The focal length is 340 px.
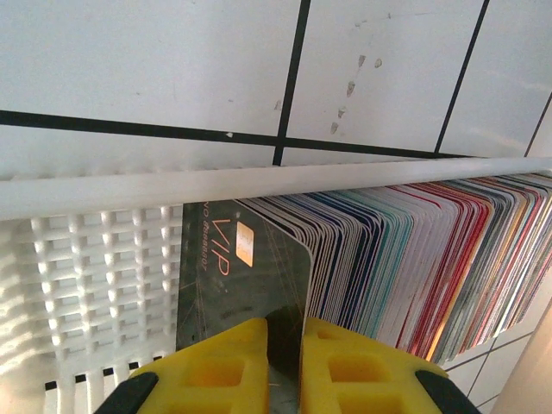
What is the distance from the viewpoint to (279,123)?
13.3cm

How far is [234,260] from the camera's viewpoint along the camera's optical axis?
0.100m

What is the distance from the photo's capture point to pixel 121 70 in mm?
100

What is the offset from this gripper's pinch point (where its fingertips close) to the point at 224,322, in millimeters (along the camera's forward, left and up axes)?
(17, 19, -2)

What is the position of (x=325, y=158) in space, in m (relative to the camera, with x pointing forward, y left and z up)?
(0.150, -0.022, 0.023)

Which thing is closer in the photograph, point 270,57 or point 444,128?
point 270,57

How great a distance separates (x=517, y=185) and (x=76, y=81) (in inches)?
6.81

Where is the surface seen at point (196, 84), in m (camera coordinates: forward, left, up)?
(0.112, 0.026, 0.042)

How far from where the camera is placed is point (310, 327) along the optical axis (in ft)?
0.267

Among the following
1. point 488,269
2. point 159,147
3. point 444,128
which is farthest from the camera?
point 444,128

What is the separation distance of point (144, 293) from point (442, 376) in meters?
0.105

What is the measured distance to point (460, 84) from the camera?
174 mm

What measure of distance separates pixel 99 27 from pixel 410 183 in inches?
4.41

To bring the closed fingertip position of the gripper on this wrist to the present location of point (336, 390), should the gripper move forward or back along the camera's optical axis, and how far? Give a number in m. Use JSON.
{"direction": "back", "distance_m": 0.035}

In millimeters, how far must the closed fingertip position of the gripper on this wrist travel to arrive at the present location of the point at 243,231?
31

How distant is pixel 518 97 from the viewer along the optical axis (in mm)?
205

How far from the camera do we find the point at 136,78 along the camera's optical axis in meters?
0.103

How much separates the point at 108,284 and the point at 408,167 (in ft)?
0.377

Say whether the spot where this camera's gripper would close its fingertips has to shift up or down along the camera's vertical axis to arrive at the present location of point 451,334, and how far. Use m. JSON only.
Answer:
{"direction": "down", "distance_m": 0.021}

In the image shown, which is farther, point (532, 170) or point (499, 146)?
point (499, 146)

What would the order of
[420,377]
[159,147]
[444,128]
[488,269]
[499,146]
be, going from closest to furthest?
[420,377], [159,147], [488,269], [444,128], [499,146]

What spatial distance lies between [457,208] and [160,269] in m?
0.108

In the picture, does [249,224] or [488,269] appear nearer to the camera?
[249,224]

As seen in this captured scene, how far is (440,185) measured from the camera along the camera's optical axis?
5.29 inches

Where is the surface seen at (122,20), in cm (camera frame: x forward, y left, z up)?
(9.6, 4.4, 5.4)

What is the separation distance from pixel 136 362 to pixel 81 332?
28 millimetres

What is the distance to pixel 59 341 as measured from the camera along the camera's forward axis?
0.402 ft
